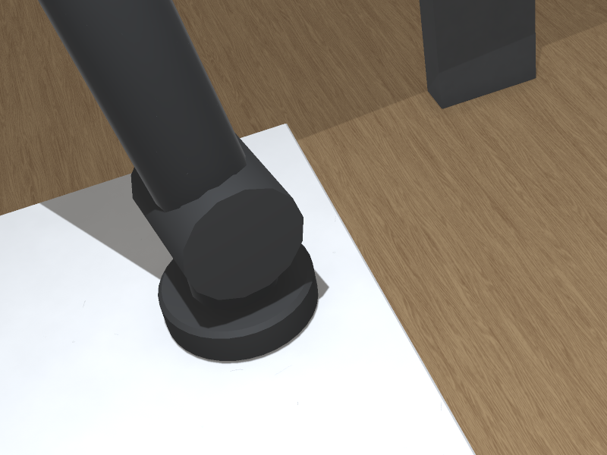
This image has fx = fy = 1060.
farther from camera: pixel 161,42 than pixel 174,291?
No.
How far are pixel 1,96 and pixel 90,30 from each other?
Roughly 1916mm.
What's the straight distance from pixel 139,189 over to pixel 174,291?
Roughly 98mm.
Does pixel 94,117 sit beyond the 5000mm mark from the camera?
No.
the depth at pixel 1,96?
Roughly 2489mm.
Which is the more distant of pixel 139,189 and pixel 90,30?
Pixel 139,189.
Checking: how far is pixel 208,304 from my camera right now?
Roughly 863mm.
